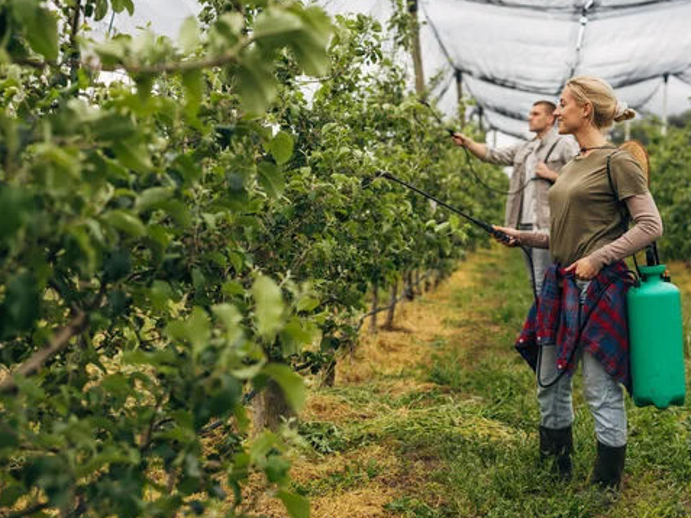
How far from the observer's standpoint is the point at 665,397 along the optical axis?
9.56 feet

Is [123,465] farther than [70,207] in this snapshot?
Yes

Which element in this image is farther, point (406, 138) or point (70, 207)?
point (406, 138)

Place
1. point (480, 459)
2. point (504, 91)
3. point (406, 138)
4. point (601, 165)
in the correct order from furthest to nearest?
point (504, 91) → point (406, 138) → point (480, 459) → point (601, 165)

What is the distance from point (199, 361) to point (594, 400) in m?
2.24

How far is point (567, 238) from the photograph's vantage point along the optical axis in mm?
3120

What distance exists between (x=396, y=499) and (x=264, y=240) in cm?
124

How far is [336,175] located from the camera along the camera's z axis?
2.77m

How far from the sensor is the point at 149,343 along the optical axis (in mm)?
2049

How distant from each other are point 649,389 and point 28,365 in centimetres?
236

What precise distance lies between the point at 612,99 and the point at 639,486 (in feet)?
5.52

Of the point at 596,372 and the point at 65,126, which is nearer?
the point at 65,126

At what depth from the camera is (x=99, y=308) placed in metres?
1.50

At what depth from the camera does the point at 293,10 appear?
3.55 feet

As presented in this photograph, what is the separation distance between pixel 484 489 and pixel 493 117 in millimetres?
18725

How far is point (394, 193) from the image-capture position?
149 inches

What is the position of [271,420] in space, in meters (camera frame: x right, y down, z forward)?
(-0.36, 0.79, 3.82)

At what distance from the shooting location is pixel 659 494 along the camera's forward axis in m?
3.29

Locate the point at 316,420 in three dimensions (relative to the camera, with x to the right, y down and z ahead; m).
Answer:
(-0.16, 0.89, 4.29)

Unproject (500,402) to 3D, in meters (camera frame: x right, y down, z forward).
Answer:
(0.95, 0.88, 4.72)

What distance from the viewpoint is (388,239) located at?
11.6 feet

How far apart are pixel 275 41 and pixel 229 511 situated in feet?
2.49

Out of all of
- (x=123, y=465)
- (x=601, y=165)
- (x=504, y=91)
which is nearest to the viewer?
(x=123, y=465)
